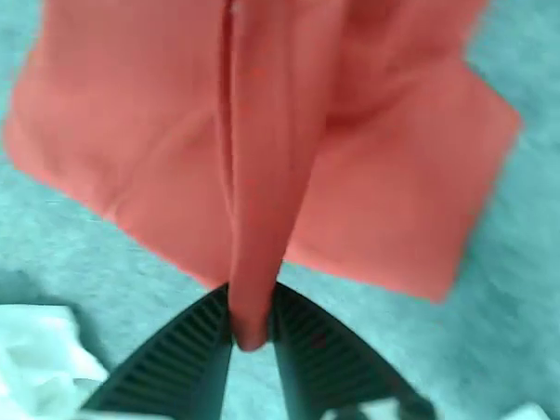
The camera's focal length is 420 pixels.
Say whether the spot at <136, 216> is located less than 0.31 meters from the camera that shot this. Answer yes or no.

yes

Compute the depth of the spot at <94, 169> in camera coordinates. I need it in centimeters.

20.8 centimeters

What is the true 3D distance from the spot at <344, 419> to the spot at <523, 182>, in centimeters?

18.2 centimeters

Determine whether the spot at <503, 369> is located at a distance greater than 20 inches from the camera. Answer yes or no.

no

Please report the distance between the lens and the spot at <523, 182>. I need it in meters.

0.210 meters

